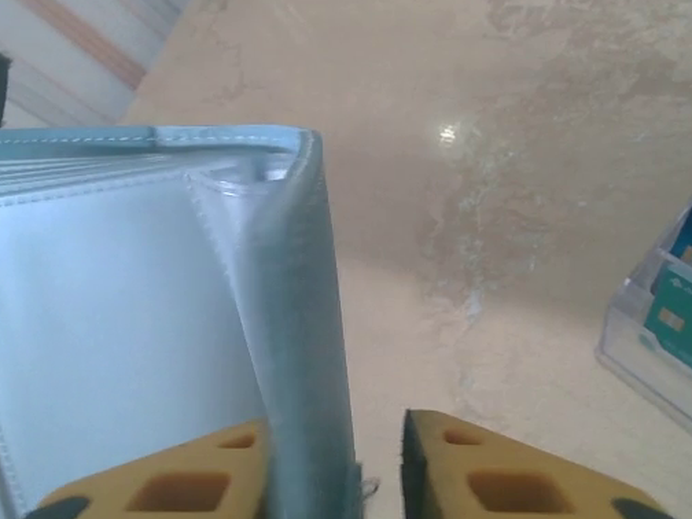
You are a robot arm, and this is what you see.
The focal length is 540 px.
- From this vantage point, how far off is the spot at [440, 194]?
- It's about 37.8 cm away.
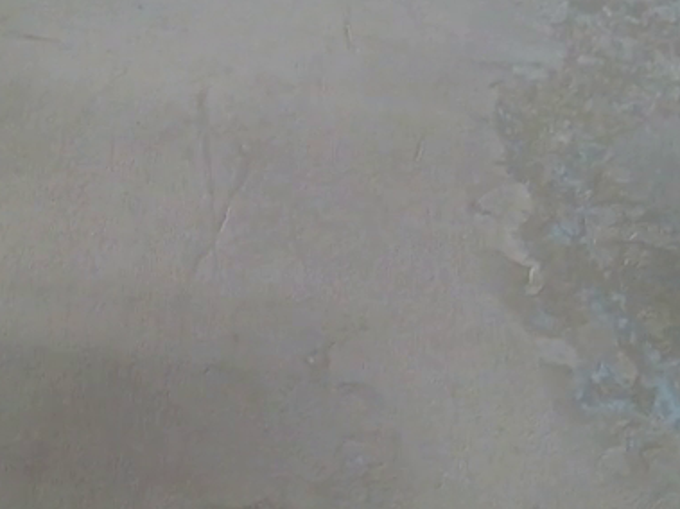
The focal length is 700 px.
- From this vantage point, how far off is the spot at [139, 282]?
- It's about 22.7 cm away.
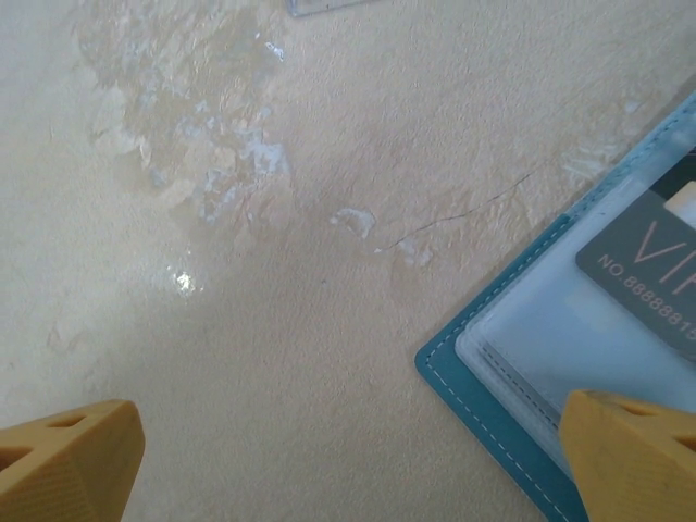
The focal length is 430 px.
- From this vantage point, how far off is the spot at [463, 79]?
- It's about 13.2 cm away.
